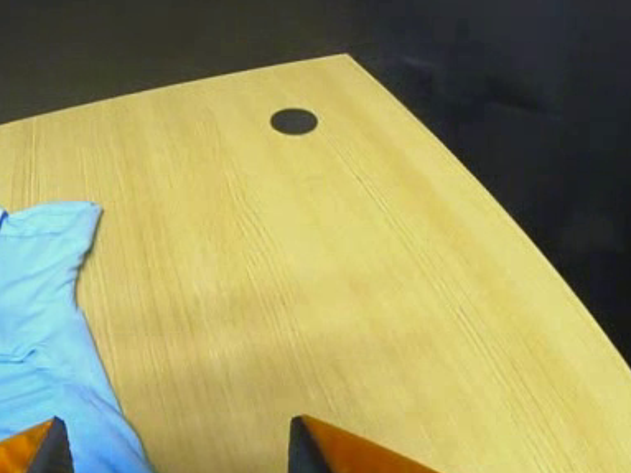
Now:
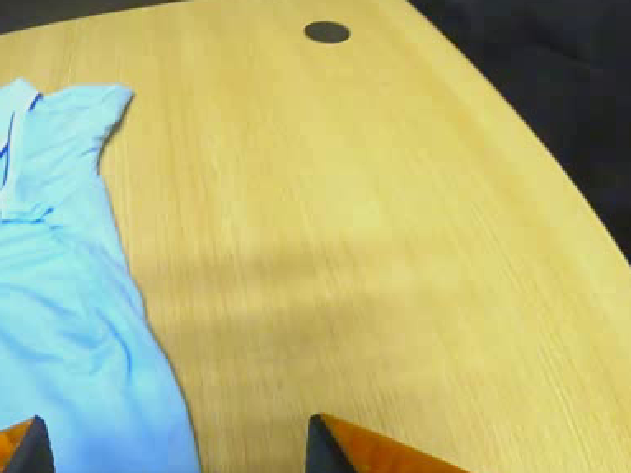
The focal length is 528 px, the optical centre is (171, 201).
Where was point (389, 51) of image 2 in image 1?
[359, 139]
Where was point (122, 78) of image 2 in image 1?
[88, 189]
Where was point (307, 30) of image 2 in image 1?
[273, 120]
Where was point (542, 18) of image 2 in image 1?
[509, 77]
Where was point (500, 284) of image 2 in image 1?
[491, 389]
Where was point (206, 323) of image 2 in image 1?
[206, 462]
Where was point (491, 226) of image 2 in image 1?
[479, 329]
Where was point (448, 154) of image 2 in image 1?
[431, 253]
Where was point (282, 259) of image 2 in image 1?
[274, 389]
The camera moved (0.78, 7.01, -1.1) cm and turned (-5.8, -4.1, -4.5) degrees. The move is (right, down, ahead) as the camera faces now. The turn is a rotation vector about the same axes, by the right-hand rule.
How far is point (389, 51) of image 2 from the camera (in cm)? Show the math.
Match in image 1: (359, 139)
Lens distortion: too large to triangulate
Depth ≈ 51.4 cm
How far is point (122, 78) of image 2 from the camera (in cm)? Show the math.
Match in image 1: (88, 189)
Lens distortion: too large to triangulate
Depth ≈ 54.1 cm
